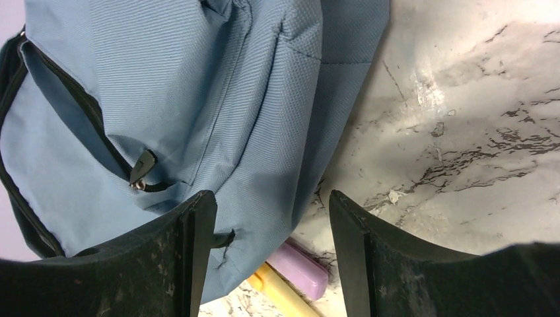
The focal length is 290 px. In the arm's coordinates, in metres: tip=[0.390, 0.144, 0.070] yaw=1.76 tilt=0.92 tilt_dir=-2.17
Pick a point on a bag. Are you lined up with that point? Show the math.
Bag: pixel (174, 98)
Spot straight below the gripper: (271, 196)
Offset right in the picture ≈ -0.039 m
Offset up in the picture ≈ 0.050 m
Picture right, in the arm's axes = (cos(yaw), sin(yaw)) = (cos(1.76), sin(1.76)) = (-0.188, 0.982)
Picture up, in the arm's axes = (-sin(yaw), cos(yaw)) = (-0.982, -0.188)
Move = offset right × picture right + offset up × picture up = -0.039 × (-0.188, 0.982) + 0.050 × (-0.982, -0.188) = (-0.042, -0.048) m
New position = tip + move = (0.390, 0.144) + (-0.042, -0.048) = (0.348, 0.096) m
Distance to move = √((-0.042)² + (-0.048)²) = 0.064 m
Lined up (within 0.02 m)? 0.064 ≥ 0.02, so no
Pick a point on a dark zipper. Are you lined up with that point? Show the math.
Dark zipper: pixel (135, 173)
Spot straight below the gripper: (271, 196)
Offset right in the picture ≈ -0.089 m
Offset up in the picture ≈ 0.002 m
Picture right, in the arm's axes = (cos(yaw), sin(yaw)) = (cos(1.76), sin(1.76)) = (-0.188, 0.982)
Picture up, in the arm's axes = (-sin(yaw), cos(yaw)) = (-0.982, -0.188)
Move = offset right × picture right + offset up × picture up = -0.089 × (-0.188, 0.982) + 0.002 × (-0.982, -0.188) = (0.015, -0.088) m
New position = tip + move = (0.390, 0.144) + (0.015, -0.088) = (0.405, 0.056) m
Distance to move = √(0.015² + (-0.088)²) = 0.089 m
Lined up (within 0.02 m)? 0.089 ≥ 0.02, so no
